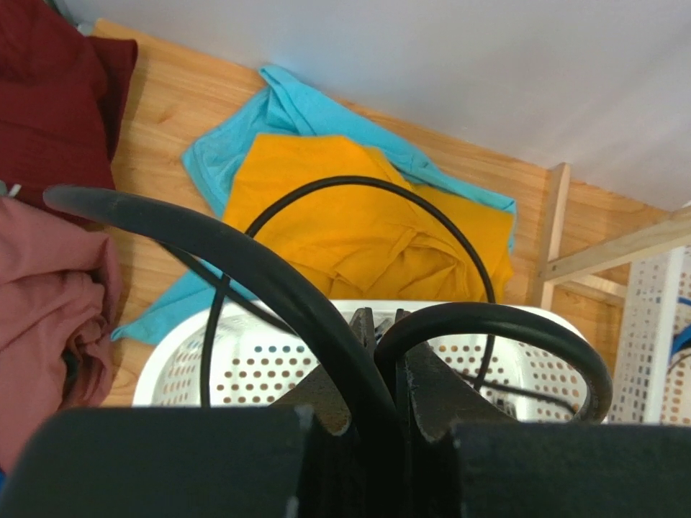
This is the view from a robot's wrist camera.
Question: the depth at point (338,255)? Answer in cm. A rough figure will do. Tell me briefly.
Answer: Relative to the camera, point (338,255) sits at a depth of 42 cm.

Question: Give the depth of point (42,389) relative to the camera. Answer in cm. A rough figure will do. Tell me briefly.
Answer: Point (42,389) appears at a camera distance of 36 cm.

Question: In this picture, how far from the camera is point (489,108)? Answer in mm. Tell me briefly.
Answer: Point (489,108) has a depth from the camera of 463 mm.

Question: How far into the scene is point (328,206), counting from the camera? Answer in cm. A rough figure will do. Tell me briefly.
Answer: The range from the camera to point (328,206) is 42 cm.

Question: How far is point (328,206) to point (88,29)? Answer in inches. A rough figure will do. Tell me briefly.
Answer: Going straight from point (328,206) to point (88,29) covers 12 in.

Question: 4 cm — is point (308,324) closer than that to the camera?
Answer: no

